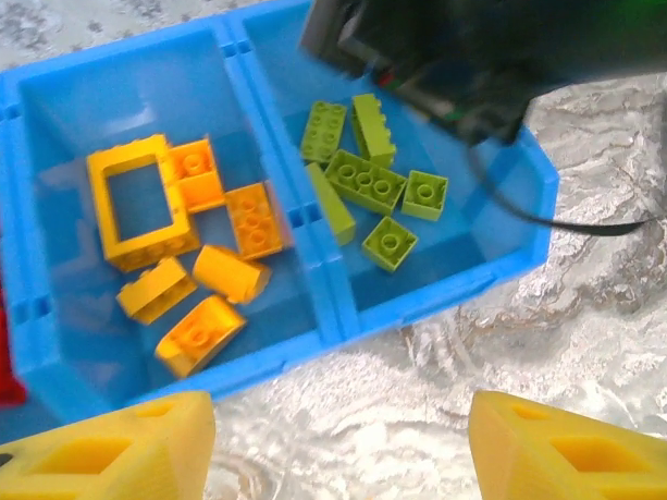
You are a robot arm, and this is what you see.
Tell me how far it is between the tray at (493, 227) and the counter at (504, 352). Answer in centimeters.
9.7 cm.
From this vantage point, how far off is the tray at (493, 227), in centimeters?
32.7 cm.
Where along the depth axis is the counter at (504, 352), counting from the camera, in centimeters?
32.6 cm.
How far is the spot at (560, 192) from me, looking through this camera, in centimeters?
37.9 cm.
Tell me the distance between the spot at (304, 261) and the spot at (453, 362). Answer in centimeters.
16.0 cm.
